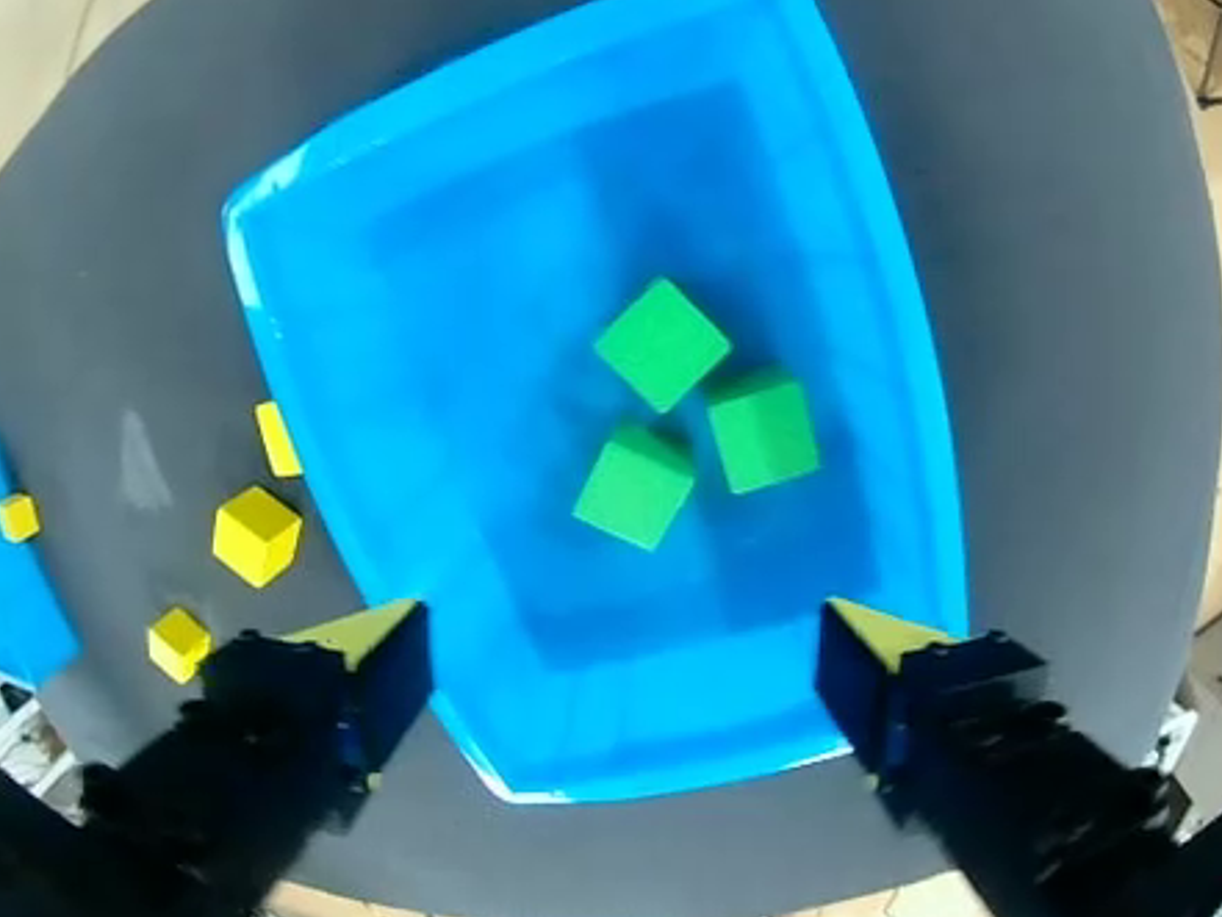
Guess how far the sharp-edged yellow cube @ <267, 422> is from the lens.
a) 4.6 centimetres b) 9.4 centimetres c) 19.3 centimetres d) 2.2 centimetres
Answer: c) 19.3 centimetres
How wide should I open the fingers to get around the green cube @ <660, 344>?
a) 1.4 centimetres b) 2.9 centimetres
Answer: b) 2.9 centimetres
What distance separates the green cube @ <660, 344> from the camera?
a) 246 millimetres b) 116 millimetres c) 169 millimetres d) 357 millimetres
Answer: c) 169 millimetres
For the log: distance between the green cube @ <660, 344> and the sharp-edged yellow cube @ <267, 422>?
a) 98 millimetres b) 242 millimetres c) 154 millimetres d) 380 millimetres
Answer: c) 154 millimetres
